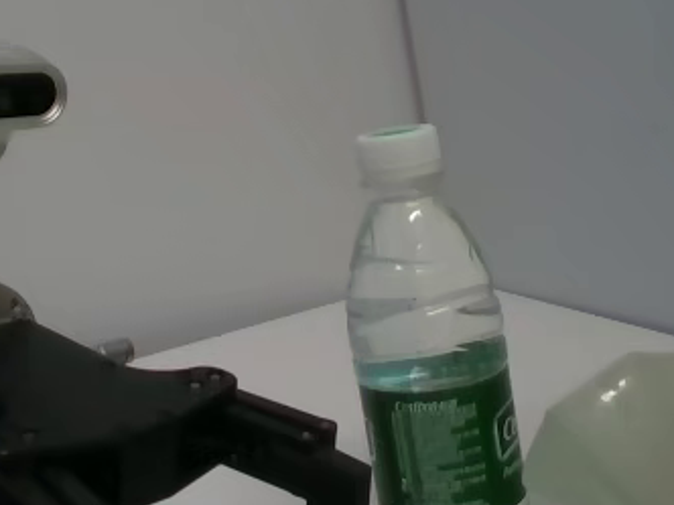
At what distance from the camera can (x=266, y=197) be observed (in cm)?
91.4

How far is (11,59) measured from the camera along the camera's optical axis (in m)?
0.42

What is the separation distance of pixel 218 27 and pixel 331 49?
0.292 ft

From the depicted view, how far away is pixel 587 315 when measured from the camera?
2.677 ft

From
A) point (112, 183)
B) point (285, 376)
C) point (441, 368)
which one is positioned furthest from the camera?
point (112, 183)

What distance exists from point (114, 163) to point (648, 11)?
1.246 ft

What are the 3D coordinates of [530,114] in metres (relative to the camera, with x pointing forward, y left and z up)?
(0.819, -0.127, 0.091)

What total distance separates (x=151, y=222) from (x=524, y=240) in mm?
265

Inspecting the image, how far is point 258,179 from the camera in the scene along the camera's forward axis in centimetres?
90.9

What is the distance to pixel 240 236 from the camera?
0.91 meters

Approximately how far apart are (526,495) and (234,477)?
186 mm

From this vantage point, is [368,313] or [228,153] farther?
[228,153]

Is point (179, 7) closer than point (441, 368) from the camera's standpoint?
No

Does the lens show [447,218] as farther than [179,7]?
No

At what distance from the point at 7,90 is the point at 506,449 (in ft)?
0.76

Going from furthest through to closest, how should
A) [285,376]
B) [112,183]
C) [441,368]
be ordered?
[112,183], [285,376], [441,368]

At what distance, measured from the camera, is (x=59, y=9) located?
83.8 cm

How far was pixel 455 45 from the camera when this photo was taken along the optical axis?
34.41 inches

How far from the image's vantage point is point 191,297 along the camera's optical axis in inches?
35.83

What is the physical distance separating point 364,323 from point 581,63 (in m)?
0.35

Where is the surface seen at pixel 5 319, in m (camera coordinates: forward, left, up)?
(0.423, 0.116, -0.024)

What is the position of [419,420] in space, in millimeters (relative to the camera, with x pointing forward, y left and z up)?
(471, -30, -63)

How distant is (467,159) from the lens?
90.0 centimetres
